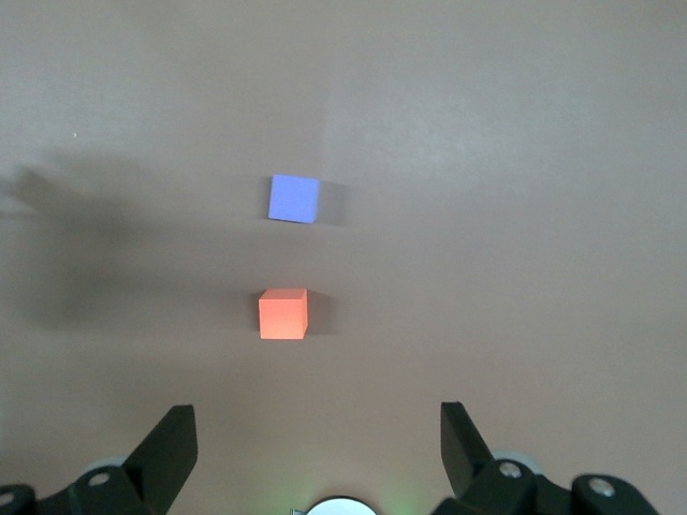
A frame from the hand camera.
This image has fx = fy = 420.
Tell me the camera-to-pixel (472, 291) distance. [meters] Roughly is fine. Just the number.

0.64

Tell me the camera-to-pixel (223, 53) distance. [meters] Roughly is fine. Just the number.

0.59

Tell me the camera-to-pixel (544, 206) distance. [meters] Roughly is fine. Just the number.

0.61

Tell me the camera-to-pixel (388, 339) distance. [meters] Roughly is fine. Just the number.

0.66

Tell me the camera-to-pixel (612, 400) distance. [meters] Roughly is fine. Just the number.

0.67

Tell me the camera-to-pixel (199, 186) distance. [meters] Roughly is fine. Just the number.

0.63

